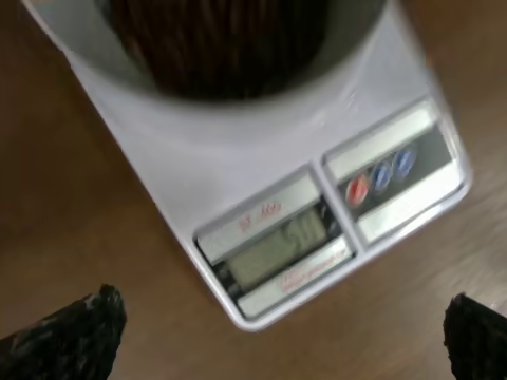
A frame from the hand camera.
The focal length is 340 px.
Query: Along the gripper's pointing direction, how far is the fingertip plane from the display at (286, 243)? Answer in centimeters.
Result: 7.4 centimeters.
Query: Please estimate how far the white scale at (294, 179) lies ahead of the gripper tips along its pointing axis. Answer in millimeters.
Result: That'd be 85 millimeters.
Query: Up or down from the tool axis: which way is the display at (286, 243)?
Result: Move the gripper down.
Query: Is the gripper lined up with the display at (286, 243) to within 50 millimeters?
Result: yes
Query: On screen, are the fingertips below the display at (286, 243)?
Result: Yes.
